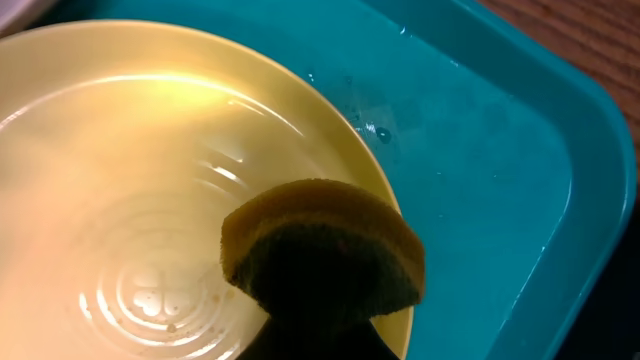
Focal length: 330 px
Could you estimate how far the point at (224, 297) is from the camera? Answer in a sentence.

Its depth is about 13 centimeters.

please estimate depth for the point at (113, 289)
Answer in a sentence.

The camera is 12 centimeters from the point at (113, 289).

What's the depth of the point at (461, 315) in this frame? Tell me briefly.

About 14 centimeters from the camera.

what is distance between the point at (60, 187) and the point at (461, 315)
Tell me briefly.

Close to 17 centimeters.

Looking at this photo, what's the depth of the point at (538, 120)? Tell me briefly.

Maybe 14 centimeters.

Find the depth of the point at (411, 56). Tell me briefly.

Looks like 13 centimeters.

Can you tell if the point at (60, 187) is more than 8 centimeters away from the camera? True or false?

true

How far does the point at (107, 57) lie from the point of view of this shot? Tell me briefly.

Approximately 11 centimeters.

